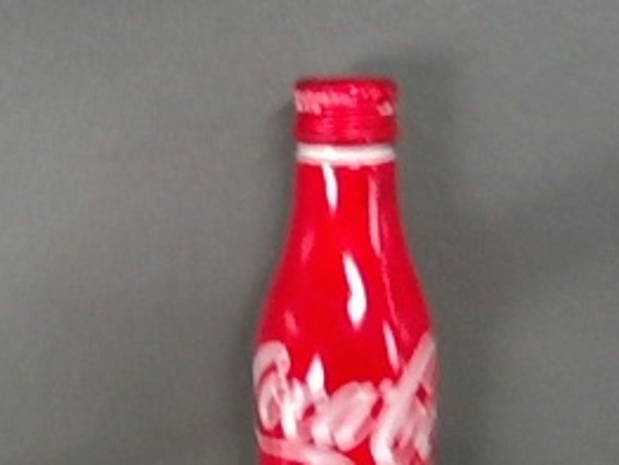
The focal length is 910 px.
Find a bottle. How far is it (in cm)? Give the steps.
Position in the image: (346, 402)
Endpoints: (256, 402), (435, 402)
Span in pixels = 435 - 256 = 179 px
True span ≈ 4.8 cm
Distance from the camera = focal length · true span / span in pixels = 910 · 4.8 / 179 = 24.4 cm
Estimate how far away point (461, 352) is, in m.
0.282
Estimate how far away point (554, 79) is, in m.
0.259
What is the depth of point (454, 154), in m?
0.266
